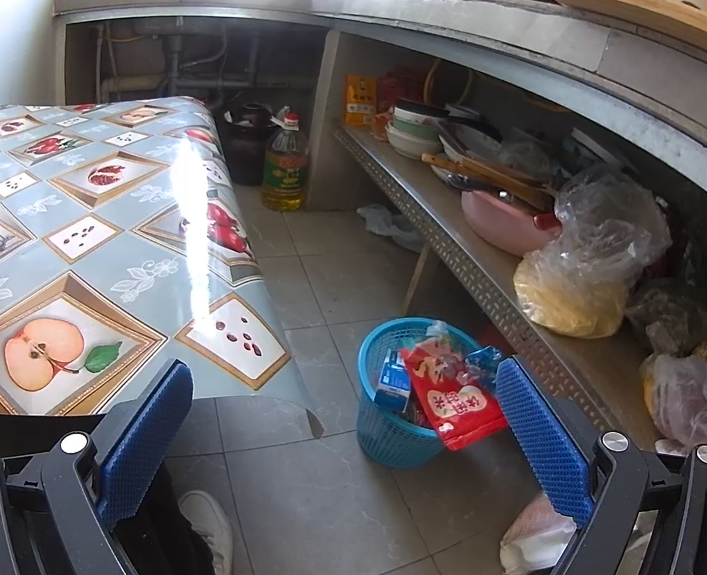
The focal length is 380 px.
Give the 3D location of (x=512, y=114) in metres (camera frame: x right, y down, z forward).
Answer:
(0.496, -0.527, 1.013)

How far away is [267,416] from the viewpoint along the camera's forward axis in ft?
2.341

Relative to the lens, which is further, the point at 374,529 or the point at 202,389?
the point at 374,529

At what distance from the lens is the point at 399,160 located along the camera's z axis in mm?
933

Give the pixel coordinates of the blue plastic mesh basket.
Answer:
(388, 431)

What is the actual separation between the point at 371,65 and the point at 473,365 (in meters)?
0.961

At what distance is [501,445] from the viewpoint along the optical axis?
74.5 centimetres

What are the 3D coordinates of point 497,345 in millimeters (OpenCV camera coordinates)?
(313, 129, 777)

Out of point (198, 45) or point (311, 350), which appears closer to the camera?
point (311, 350)

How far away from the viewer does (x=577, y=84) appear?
13.05 inches

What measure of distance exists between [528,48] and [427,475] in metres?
0.727

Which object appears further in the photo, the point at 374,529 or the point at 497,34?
the point at 374,529

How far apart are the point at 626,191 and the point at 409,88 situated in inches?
35.76

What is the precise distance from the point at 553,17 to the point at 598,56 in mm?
81

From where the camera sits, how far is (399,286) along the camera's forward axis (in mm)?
1124

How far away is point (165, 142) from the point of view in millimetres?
490

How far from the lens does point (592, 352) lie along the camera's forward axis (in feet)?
1.585

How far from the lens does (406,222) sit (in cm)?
128.0
